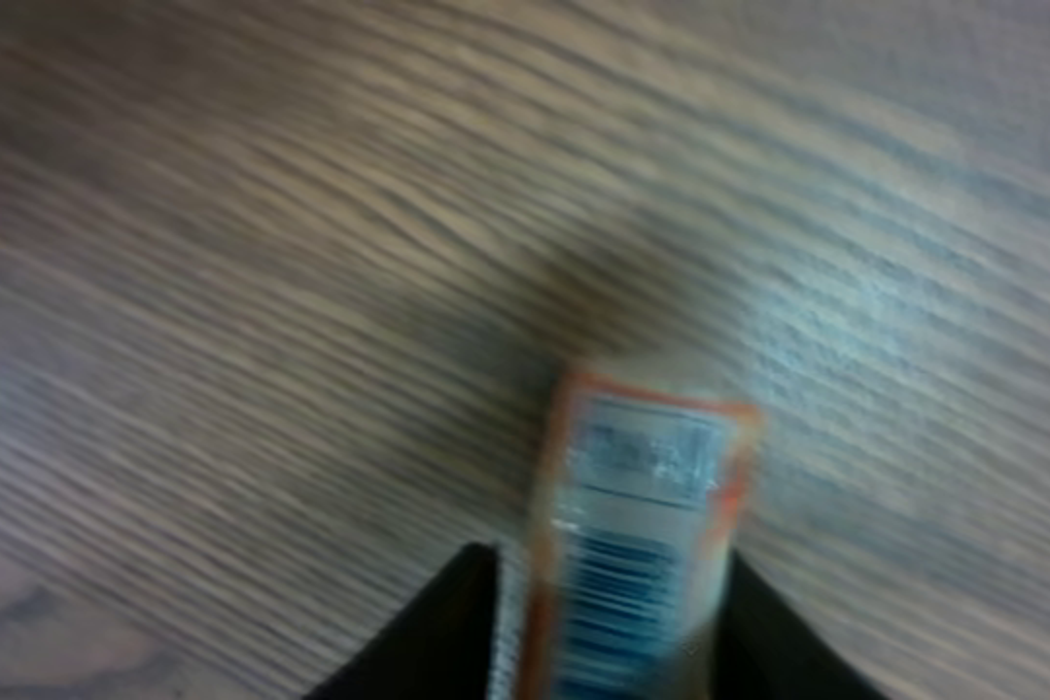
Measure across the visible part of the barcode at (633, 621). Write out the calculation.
Actual span ≈ 1.2 cm
Edge pixels: (566, 613), (670, 626)
Span in pixels = sqrt((670 - 566)^2 + (626 - 613)^2) = 105 px
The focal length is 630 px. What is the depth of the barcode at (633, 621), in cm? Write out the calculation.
Depth = focal length * actual span / span in pixels = 630 * 1.2 / 105 = 7.2 cm
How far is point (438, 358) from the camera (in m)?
0.131
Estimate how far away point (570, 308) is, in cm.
12.9
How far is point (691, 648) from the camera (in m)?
0.074
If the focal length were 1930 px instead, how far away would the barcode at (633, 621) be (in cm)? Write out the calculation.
Depth = focal length * actual span / span in pixels = 1930 * 1.2 / 105 = 22.1 cm
